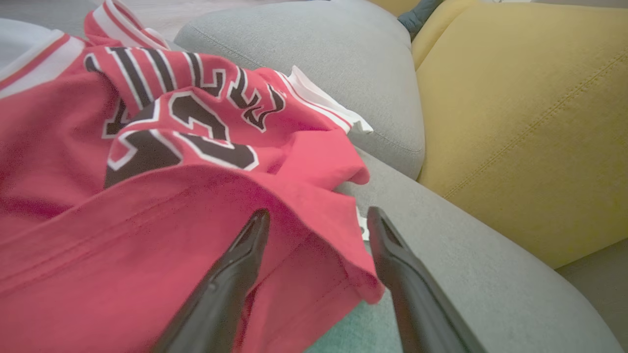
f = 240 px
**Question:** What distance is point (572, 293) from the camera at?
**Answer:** Its depth is about 12.5 inches.

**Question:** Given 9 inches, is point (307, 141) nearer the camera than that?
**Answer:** Yep.

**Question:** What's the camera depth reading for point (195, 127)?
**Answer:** The camera is 5.7 inches from point (195, 127).

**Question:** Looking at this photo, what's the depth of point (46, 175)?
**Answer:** 4.1 inches or so.

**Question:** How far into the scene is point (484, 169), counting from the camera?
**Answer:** Somewhere near 15.5 inches.

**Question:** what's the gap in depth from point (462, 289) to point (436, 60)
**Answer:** The gap is 29.7 inches.

